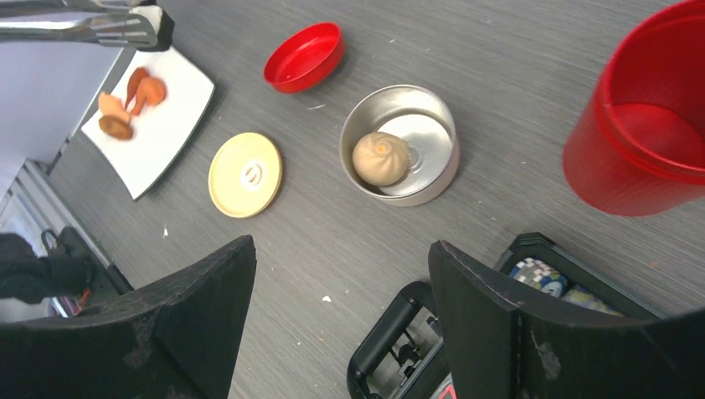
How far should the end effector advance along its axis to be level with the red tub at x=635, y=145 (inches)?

2.8 inches

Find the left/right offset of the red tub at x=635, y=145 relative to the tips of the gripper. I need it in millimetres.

right: 166 millimetres

